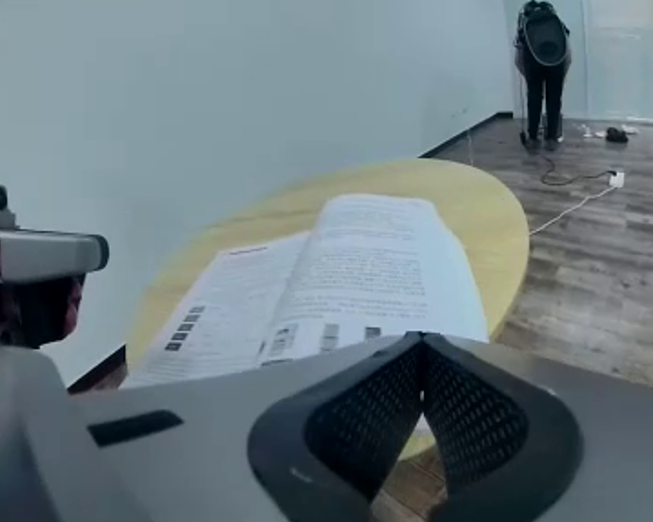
Ranking the person at pixel (542, 68) and pixel (593, 193) by depth, the farther comes out as the person at pixel (542, 68).
In this photo, of pixel (199, 357) and pixel (322, 44), the more distant one is pixel (322, 44).
From pixel (322, 44) to pixel (219, 93) it is 2.6 feet.
The Euclidean distance from the person at pixel (542, 68) to pixel (593, 193) measures 4.2 feet.
